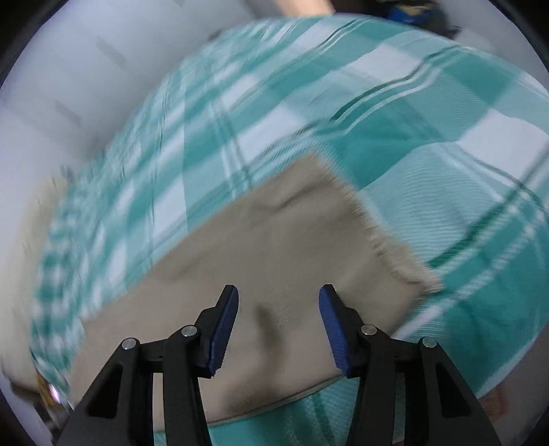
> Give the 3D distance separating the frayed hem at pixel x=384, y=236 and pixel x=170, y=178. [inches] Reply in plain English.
The distance is about 11.1 inches.
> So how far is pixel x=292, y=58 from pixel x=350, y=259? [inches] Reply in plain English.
Around 11.9 inches.
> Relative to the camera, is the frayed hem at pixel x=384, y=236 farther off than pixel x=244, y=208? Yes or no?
No.
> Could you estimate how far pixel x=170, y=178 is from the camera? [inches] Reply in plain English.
Depth: 10.7 inches.
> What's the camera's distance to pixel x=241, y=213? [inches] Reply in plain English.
I'd estimate 6.7 inches.
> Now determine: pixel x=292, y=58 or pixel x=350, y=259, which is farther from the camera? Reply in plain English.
Looks like pixel x=292, y=58.
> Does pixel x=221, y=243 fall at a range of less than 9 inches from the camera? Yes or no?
Yes.
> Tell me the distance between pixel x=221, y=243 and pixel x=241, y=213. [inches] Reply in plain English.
I get 1.2 inches.
